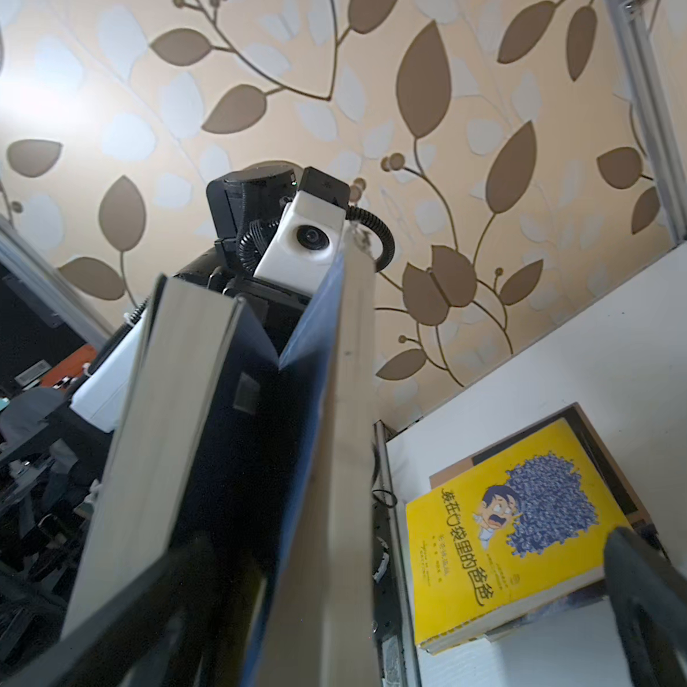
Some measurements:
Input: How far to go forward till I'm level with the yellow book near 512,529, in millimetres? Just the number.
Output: 203
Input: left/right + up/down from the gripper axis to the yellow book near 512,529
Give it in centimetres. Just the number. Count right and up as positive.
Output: 10.9, -24.7
